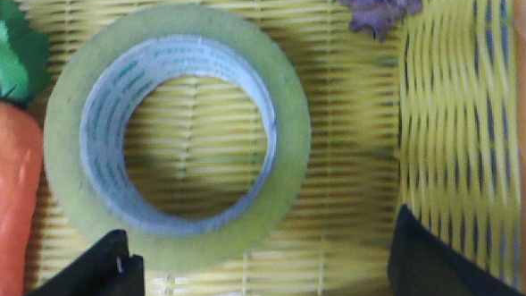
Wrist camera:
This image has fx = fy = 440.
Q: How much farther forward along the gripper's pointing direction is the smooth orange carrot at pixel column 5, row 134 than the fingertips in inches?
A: 3.7 inches
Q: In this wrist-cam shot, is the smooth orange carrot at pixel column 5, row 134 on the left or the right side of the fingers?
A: left
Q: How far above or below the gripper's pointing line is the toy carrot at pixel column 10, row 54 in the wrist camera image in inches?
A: up by 1.4 inches
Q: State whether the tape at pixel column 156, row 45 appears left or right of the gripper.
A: left
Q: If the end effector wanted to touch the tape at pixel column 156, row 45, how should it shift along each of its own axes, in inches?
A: left by 1.8 inches, up by 1.6 inches and forward by 3.7 inches
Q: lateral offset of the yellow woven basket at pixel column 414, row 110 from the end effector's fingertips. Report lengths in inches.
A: right by 3.0 inches
